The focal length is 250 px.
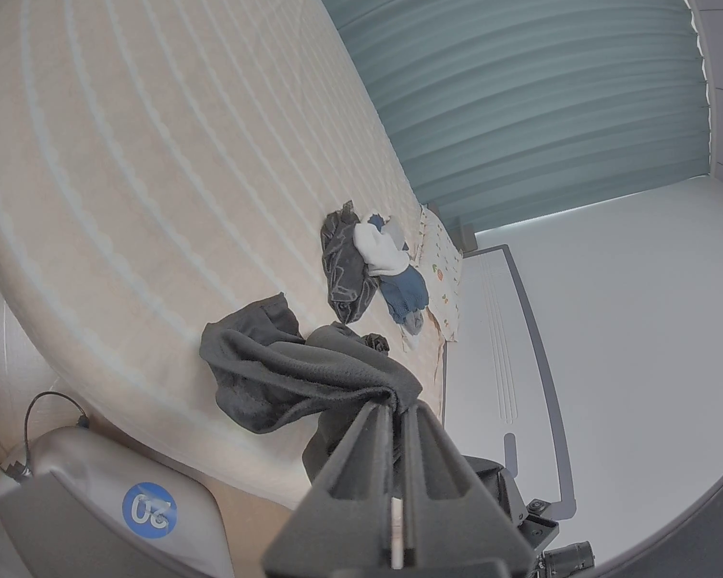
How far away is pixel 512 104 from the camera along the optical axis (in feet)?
3.618

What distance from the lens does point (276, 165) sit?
0.439 metres

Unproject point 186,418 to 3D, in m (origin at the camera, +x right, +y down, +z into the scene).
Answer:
(-0.199, 0.146, 0.235)

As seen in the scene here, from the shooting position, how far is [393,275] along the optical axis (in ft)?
2.024

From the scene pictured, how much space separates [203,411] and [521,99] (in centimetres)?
190.2

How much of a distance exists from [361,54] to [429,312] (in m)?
1.589

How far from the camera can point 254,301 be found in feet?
1.148

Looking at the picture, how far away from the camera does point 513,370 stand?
33.47 inches

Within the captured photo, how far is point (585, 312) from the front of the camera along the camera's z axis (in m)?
0.830

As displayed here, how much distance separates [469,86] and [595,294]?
1.374 meters

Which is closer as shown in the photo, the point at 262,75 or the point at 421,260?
the point at 262,75

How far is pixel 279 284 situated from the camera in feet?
1.324

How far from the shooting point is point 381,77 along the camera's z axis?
4.037ft

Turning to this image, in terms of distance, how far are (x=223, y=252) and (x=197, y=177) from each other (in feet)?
0.370

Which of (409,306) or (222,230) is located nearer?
(222,230)

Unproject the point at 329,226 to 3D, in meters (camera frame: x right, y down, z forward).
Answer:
(-0.072, -0.136, 0.530)

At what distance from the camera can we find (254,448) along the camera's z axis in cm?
29.2

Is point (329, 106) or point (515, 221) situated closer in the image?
point (329, 106)

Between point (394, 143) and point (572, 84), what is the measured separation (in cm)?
124.3

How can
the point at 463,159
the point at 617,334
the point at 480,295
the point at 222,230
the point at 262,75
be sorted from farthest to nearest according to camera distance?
the point at 463,159 > the point at 480,295 > the point at 617,334 > the point at 262,75 > the point at 222,230

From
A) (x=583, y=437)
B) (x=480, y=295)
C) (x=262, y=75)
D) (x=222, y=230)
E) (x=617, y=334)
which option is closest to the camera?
(x=222, y=230)

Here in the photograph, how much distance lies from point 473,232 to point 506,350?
1.073m

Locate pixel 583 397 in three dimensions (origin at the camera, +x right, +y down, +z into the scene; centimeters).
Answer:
(75.4, 39.8, 62.1)
